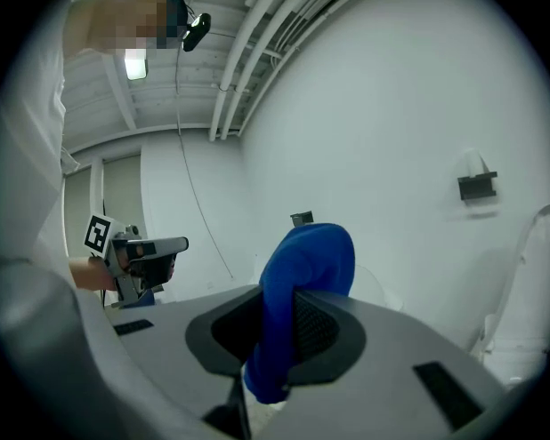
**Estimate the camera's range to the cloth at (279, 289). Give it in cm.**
9.4 centimeters

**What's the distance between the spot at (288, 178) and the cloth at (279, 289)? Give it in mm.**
1211 millimeters

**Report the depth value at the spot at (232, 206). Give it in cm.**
186.4 centimeters

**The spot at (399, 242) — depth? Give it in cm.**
55.9 centimeters

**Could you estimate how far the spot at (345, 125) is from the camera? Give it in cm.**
65.9 centimeters

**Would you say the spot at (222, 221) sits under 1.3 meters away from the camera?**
No

